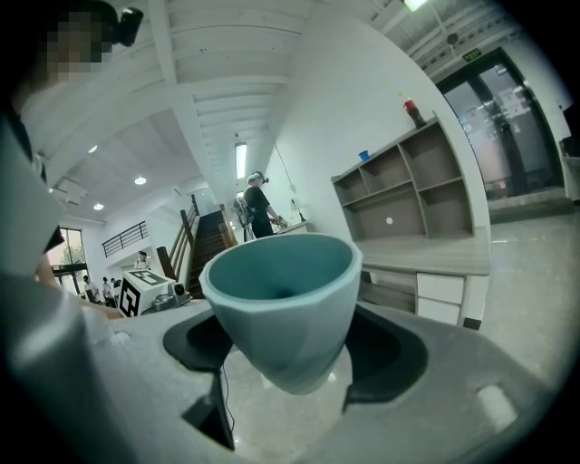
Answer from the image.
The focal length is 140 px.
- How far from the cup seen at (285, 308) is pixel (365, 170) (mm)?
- Just about 1077 mm.
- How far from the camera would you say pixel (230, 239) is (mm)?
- I'd say 2557 mm.
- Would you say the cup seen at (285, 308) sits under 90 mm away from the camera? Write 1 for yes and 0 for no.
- 1
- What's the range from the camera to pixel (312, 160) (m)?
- It's roughly 1.496 m from the lens.
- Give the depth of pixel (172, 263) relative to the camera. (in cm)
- Roughly 244.3 cm from the viewpoint.
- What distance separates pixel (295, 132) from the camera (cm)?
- 154.1 cm.
